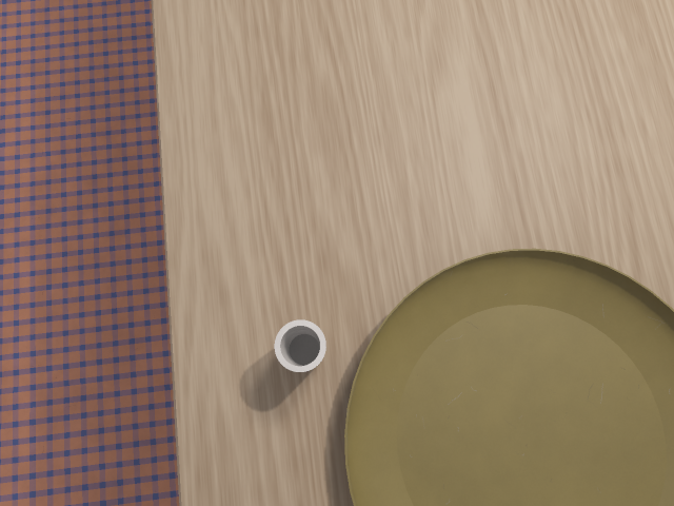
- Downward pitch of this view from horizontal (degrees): 77°
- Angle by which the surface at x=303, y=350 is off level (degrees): 0°
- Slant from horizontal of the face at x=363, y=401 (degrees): 33°
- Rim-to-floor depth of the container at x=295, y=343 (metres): 0.043 m
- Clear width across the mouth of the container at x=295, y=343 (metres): 0.023 m
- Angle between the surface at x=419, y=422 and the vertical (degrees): 90°
